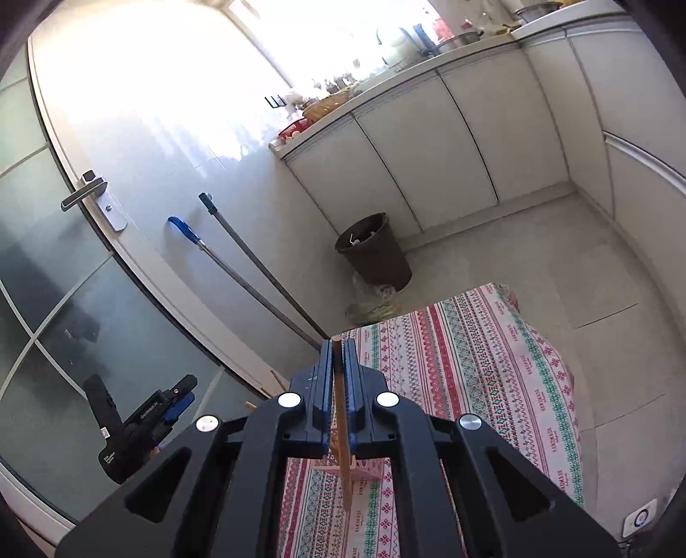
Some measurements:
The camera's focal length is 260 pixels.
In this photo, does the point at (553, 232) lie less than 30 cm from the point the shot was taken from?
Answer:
nope
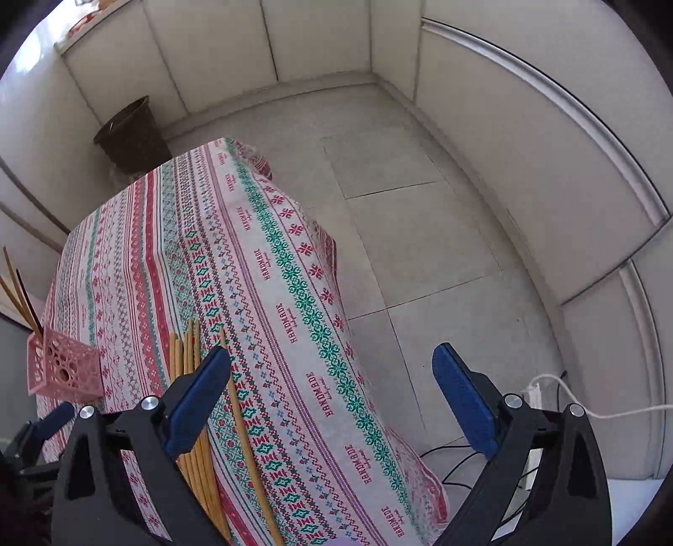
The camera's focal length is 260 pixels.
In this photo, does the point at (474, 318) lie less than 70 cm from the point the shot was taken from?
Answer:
yep
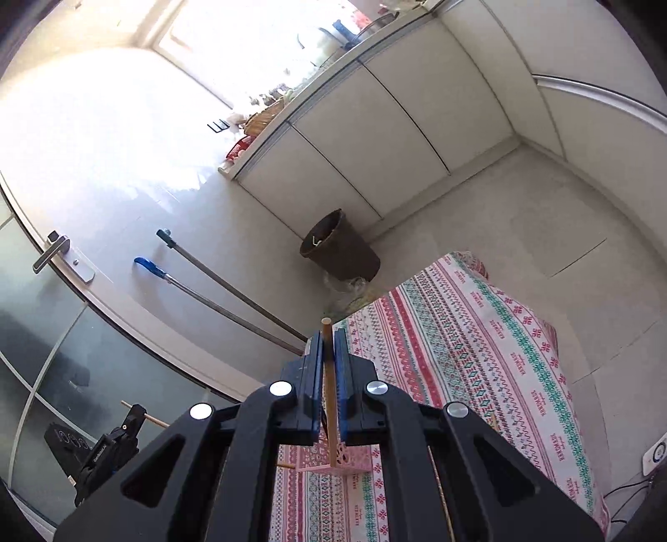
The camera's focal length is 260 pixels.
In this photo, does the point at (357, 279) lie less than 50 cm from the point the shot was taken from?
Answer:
nope
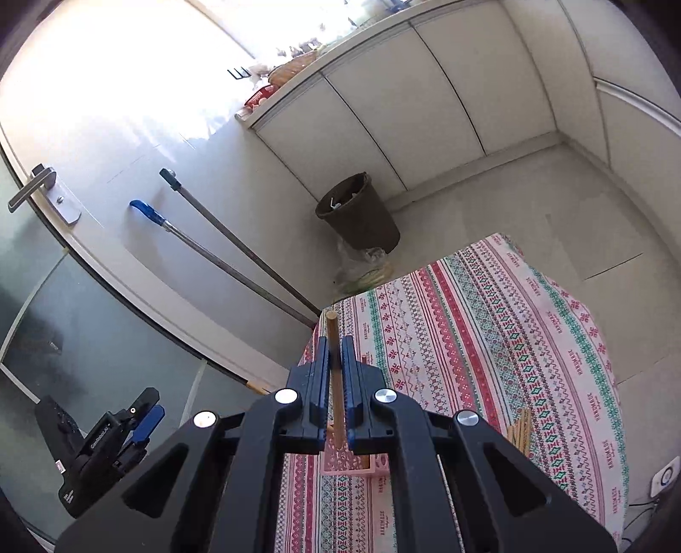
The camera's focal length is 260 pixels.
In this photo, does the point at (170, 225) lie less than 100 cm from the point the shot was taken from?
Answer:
yep
